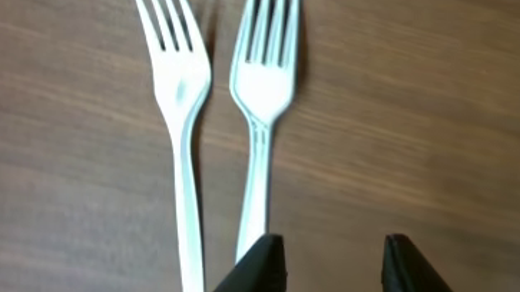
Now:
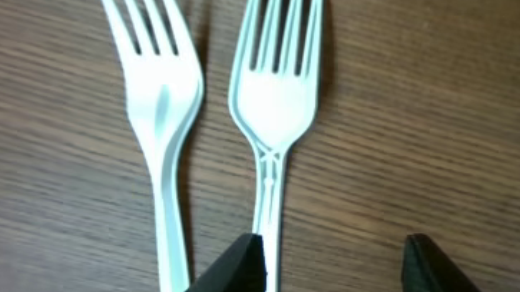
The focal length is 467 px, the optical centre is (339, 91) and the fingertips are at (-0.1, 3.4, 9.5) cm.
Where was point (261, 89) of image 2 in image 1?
[254, 76]
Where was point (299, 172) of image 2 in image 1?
[282, 139]
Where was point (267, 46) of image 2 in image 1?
[257, 45]
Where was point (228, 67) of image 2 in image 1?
[229, 60]
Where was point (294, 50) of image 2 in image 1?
[277, 49]
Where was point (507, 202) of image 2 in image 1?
[433, 160]
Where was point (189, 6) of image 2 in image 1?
[201, 15]
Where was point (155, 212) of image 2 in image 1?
[174, 170]
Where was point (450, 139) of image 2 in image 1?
[391, 113]
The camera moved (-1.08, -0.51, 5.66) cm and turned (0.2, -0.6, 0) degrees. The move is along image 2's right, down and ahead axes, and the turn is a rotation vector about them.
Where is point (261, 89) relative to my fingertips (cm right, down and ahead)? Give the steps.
Same point in image 1: (254, 76)
Lens distortion: small
With the camera's turn undone = (254, 76) rotated by (-0.2, 0.6, 0) degrees = (259, 78)
Disparity in y = 78 - 89 = -11 px
Pixels from centre = 78 - 91 = -13 px
Depth = (focal length × move down - pixels from centre × move ahead) / disparity = (467 × (-0.51) - (-13) × 5.66) / (-11) = (-238.17 - (-73.58)) / (-11) = -164.59 / (-11) = 15.0 cm
Right of the camera = (x - centre x) × depth / focal length = (261 - 339) × 15.0 / 467 = -2.5 cm
Down from the camera = (y - centre y) × depth / focal length = (89 - 91) × 15.0 / 467 = -0.1 cm
Offset = (right, down, depth) - fingertips = (-2.5, -0.1, 15.0) - (-0.1, 3.4, 9.5) = (-2.4, -3.5, 5.5) cm
Between the fingers? no
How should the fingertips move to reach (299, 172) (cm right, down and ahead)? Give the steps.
Same point in image 1: (282, 139)
Lens distortion: small
With the camera's turn undone = (282, 139) rotated by (-0.2, 0.6, 0) degrees = (287, 141)
Disparity in y = 141 - 172 = -31 px
Pixels from centre = 141 - 91 = 50 px
Depth = (focal length × move down - pixels from centre × move ahead) / disparity = (467 × (-0.51) - 50 × 5.66) / (-31) = (-238.17 - 283) / (-31) = -521.17 / (-31) = 16.8 cm
Right of the camera = (x - centre x) × depth / focal length = (299 - 339) × 16.8 / 467 = -1.4 cm
Down from the camera = (y - centre y) × depth / focal length = (172 - 91) × 16.8 / 467 = 2.9 cm
Offset = (right, down, depth) - fingertips = (-1.4, 2.9, 16.8) - (-0.1, 3.4, 9.5) = (-1.3, -0.5, 7.3) cm
Between the fingers? no
